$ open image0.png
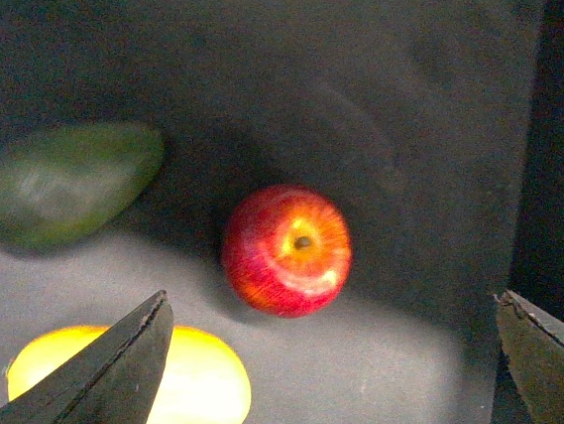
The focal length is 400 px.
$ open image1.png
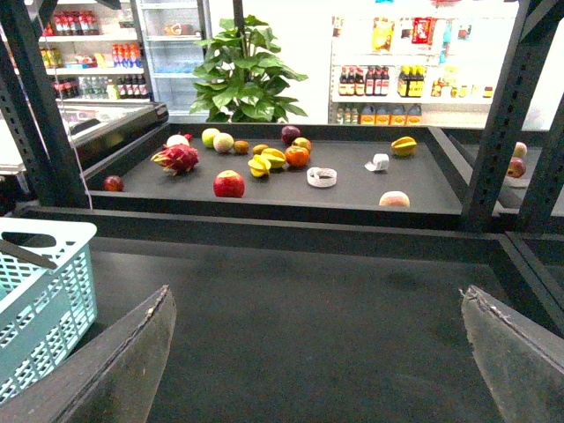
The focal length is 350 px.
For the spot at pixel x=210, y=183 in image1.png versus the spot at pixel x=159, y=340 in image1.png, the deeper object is the spot at pixel x=210, y=183 in image1.png.
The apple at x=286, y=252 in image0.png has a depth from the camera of 22 cm.
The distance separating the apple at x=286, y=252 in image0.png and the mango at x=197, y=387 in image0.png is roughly 8 cm.
